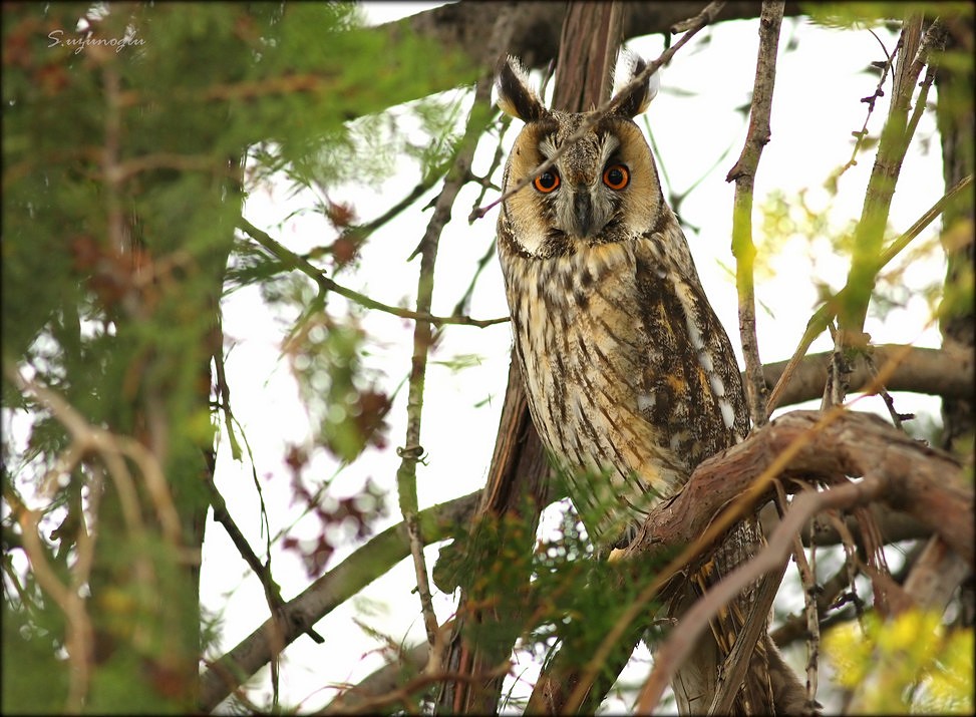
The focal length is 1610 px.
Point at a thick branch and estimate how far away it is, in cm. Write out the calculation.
Position in the image: (827, 459)
Opposite edges: (649, 516), (959, 471)
Size in pixels = √((959 - 649)² + (516 - 471)²) = 313 px
Real size ≈ 15.6 cm
Depth = focal length · real size / size in pixels = 1610 · 15.6 / 313 = 80.2 cm
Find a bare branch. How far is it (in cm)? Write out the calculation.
Position in the image: (349, 293)
Opposite edges: (237, 225), (502, 323)
Size in pixels = √((502 - 237)² + (323 - 225)²) = 283 px
Real size ≈ 15.5 cm
Depth = focal length · real size / size in pixels = 1610 · 15.5 / 283 = 88.2 cm
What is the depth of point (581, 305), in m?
1.178
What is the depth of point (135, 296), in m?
0.693
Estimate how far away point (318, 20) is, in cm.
75.0
